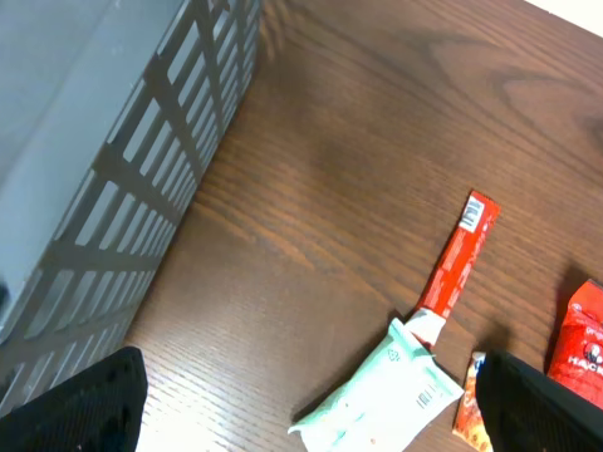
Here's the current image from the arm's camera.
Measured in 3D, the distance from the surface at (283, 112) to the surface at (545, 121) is 0.265 metres.
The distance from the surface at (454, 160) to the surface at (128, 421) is 0.369 metres.
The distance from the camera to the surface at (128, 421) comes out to 0.093 metres.
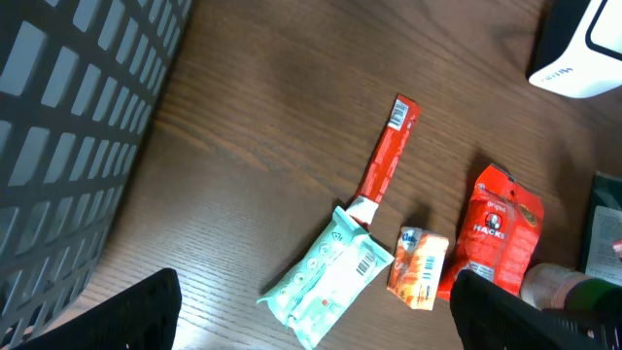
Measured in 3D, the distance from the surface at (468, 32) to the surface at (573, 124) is 0.182 metres.
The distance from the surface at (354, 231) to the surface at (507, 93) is 0.256 metres.
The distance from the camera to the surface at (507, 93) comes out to 0.381 metres.
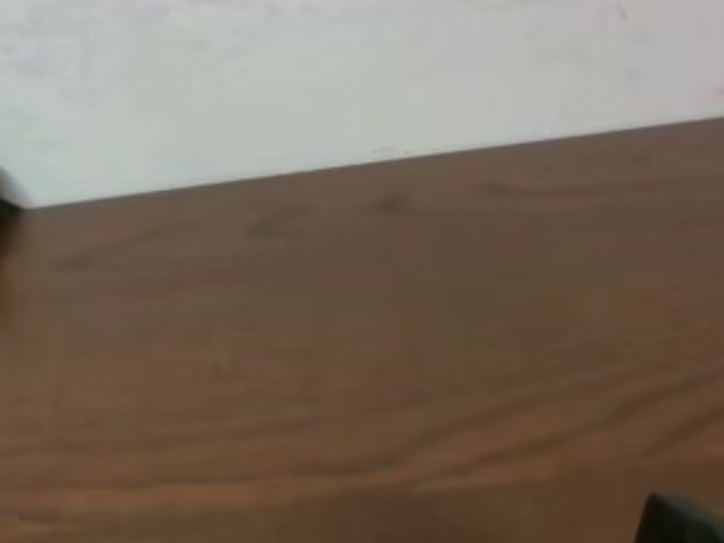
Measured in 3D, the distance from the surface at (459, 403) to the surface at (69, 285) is 0.269 metres.
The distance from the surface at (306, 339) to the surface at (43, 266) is 0.216 metres.
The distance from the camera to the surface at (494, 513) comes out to 0.307 metres.
